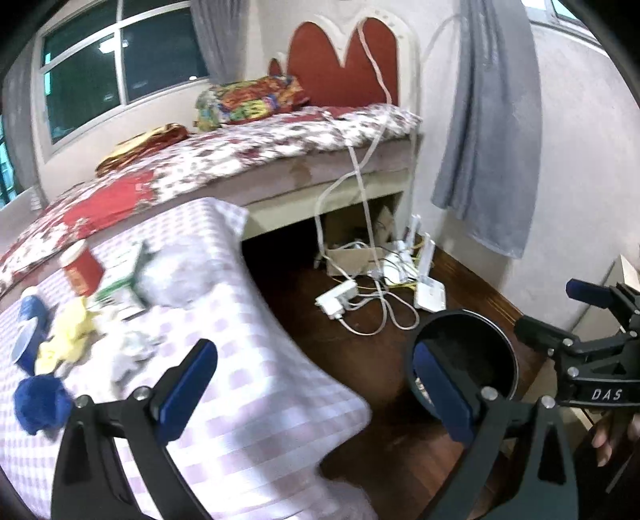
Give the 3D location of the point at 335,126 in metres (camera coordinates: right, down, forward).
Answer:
(0.063, -0.401, 0.584)

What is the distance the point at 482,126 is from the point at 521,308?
1.895 feet

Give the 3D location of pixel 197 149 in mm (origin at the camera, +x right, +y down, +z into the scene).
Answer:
(-299, -320, 526)

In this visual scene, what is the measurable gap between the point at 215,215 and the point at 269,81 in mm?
1172

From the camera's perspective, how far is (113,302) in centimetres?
20.1

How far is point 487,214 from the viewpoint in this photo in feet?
1.477

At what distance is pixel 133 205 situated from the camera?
1.395 feet

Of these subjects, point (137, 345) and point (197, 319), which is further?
point (197, 319)

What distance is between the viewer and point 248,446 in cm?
12.7

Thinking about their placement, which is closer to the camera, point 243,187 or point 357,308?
point 243,187

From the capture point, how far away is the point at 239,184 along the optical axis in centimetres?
53.5

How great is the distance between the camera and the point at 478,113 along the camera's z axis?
37.4cm

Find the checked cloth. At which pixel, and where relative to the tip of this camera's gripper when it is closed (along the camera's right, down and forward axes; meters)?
[256,384], offset (-0.041, 0.047, 0.033)

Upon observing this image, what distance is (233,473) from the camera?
112mm

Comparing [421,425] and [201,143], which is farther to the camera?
[201,143]

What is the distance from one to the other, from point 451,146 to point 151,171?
0.732 meters

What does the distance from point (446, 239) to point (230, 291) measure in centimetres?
83.4

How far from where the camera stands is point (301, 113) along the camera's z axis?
3.339 feet
